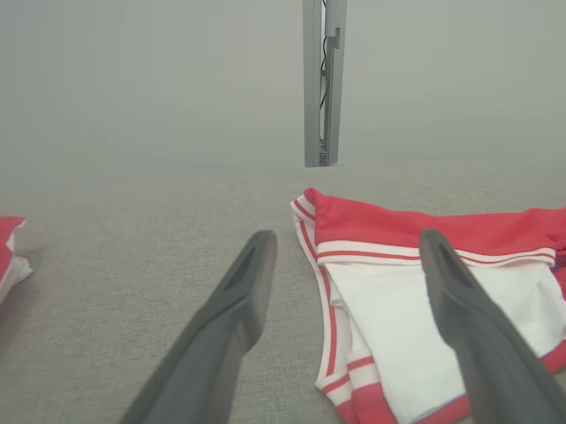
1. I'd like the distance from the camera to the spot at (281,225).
Roughly 315 millimeters.
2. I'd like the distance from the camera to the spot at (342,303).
Roughly 219 millimeters.
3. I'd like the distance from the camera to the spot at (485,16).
Roughly 600 millimeters.
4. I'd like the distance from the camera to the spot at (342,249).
Roughly 246 millimeters.
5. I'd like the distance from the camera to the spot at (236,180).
Roughly 406 millimeters.
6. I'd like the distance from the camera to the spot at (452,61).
Roughly 641 millimeters.
